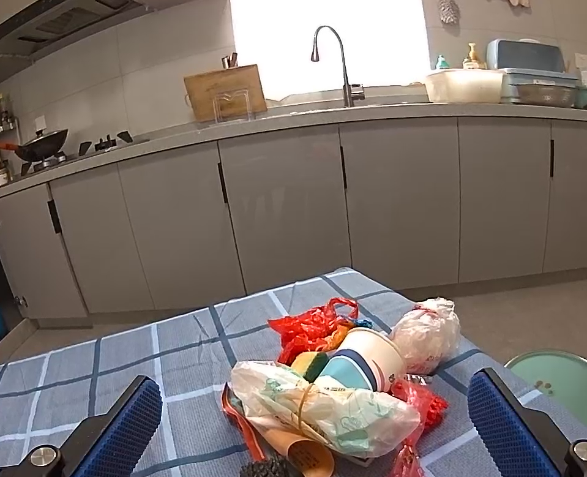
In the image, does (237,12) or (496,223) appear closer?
(496,223)

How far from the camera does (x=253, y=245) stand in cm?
142.2

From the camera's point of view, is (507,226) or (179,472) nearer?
(179,472)

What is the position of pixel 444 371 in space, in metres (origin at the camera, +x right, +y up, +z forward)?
(0.178, -0.156, 0.402)

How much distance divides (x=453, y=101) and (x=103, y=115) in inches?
68.77

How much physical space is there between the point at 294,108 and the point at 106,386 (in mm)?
1535

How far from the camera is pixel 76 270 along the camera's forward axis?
1.522m

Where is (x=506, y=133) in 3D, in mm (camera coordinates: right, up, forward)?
(771, 399, 1193)

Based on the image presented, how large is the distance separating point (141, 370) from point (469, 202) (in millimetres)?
1232

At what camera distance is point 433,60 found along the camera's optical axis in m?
1.626

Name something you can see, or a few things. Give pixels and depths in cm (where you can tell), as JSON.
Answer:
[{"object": "table", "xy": [27, 419], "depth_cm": 38.6}, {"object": "clear bag", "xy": [333, 406]}, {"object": "knotted white bag", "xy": [428, 336], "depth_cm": 38.2}, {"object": "paper cup", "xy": [370, 360], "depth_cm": 33.2}, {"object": "red bag", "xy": [309, 324], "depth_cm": 48.8}]

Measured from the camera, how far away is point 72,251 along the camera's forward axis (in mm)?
1493

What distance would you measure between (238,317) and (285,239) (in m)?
0.825

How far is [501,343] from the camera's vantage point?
3.717 ft

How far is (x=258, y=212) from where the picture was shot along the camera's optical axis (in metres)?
1.376

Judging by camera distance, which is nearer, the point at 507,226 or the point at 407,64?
the point at 507,226

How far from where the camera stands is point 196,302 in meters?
1.526

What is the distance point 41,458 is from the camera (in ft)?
0.200
